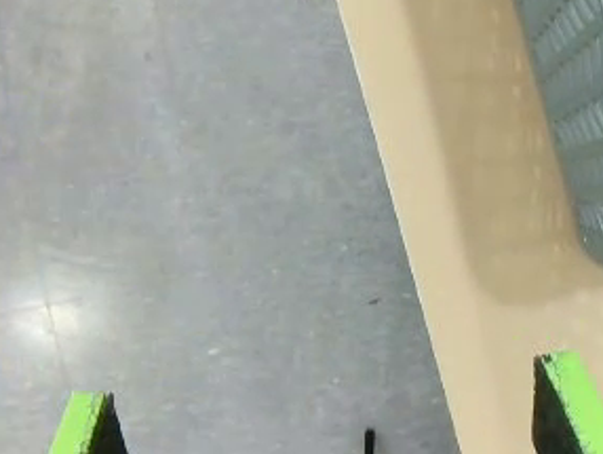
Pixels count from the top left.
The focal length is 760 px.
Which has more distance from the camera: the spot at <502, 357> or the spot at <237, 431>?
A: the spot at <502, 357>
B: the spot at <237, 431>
B
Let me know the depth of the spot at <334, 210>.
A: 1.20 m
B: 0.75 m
A
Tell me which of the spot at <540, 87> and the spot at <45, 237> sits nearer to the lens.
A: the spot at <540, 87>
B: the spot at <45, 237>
A
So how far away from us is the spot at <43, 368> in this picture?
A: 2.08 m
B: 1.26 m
B
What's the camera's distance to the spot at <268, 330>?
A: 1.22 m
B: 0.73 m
A
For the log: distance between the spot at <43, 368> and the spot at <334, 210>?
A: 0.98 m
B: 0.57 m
B
